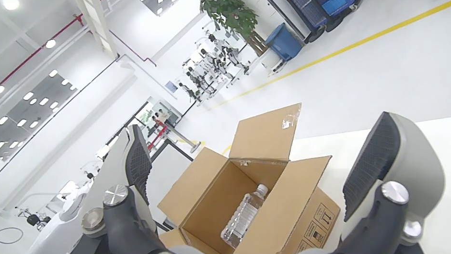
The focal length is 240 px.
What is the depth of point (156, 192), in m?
1.157
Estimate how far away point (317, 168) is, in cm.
34.4
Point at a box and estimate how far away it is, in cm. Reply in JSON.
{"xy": [290, 221], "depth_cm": 31.9}
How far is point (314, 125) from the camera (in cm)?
202.1
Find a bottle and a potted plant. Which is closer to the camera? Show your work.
Bottle: at (232, 235), depth ≈ 58.9 cm
Potted plant: at (226, 9), depth ≈ 340.0 cm
Depths: 58.9 < 340.0
Answer: bottle
